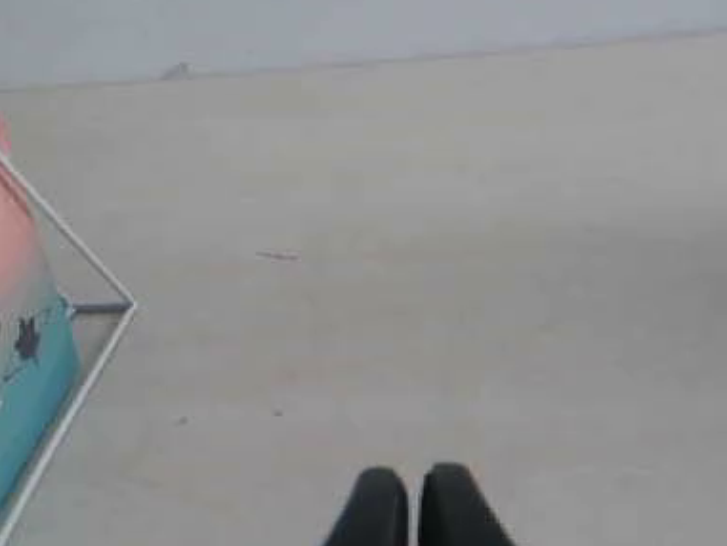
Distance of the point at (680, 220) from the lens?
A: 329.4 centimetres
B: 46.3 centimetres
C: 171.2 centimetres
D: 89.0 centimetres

B

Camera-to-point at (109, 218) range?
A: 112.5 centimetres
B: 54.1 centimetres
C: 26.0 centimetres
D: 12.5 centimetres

B

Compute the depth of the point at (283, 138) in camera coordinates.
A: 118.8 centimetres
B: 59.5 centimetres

B

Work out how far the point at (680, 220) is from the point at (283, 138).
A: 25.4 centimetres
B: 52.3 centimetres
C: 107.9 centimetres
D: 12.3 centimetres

A

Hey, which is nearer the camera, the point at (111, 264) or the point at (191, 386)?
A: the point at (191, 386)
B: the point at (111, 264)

A

